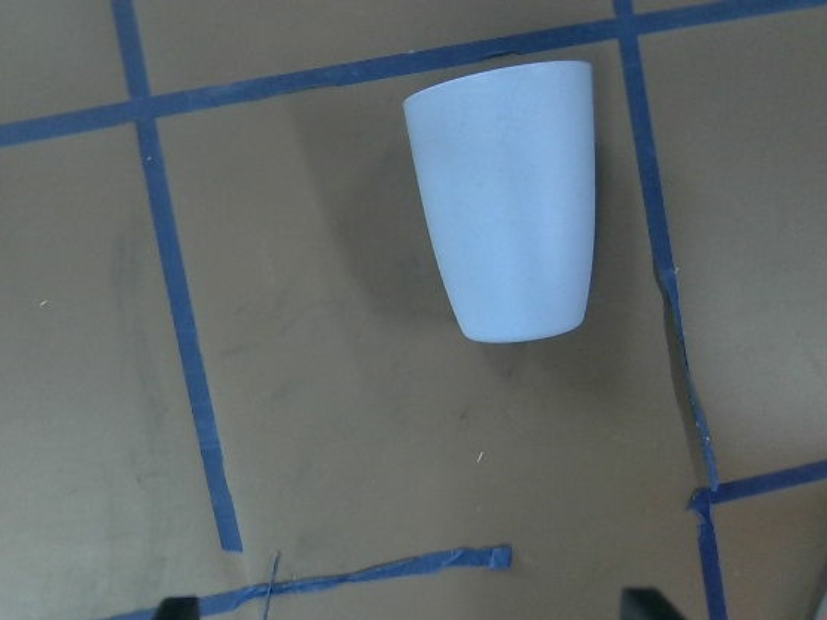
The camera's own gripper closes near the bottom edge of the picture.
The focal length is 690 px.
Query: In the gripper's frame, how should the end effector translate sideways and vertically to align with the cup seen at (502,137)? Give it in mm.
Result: Right 46 millimeters; up 135 millimeters
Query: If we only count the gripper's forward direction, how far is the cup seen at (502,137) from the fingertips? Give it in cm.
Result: 12.6 centimeters
